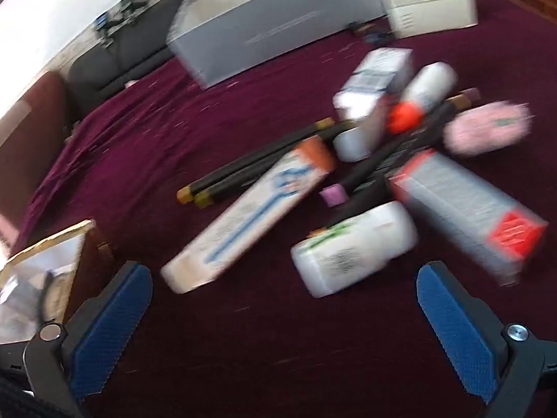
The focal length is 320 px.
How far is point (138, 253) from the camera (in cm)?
26.7
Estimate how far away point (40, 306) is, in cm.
25.1
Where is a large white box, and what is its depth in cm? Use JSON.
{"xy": [278, 6], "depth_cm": 35.6}
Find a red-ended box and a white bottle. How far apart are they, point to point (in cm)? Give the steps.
Red-ended box: at (469, 218), depth: about 14.0 cm
White bottle: at (353, 249), depth: about 15.6 cm
Difference in the image plane: about 6.0 cm
Depth difference = 15.6 - 14.0 = 1.6 cm
Distance = sqrt(difference in the image plane^2 + depth difference^2) = sqrt(6.0^2 + 1.6^2) = 6.2 cm
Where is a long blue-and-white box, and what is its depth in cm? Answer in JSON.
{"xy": [253, 218], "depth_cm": 21.5}
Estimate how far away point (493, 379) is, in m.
0.050
